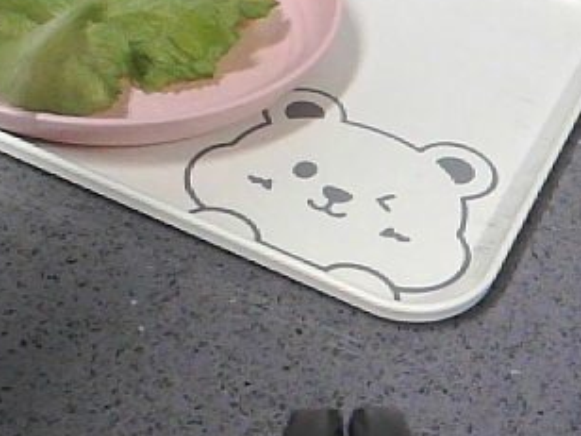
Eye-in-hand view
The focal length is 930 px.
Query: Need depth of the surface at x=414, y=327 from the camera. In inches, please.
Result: Estimated at 13.1 in.
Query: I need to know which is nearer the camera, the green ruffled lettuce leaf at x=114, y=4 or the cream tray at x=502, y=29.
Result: It's the green ruffled lettuce leaf.
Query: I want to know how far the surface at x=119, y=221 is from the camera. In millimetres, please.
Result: It's roughly 356 mm from the lens.
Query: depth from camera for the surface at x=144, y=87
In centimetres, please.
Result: 40.2 cm.
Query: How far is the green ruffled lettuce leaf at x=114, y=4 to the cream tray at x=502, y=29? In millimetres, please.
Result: It's about 197 mm.
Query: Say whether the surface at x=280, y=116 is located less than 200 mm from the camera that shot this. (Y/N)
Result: N.
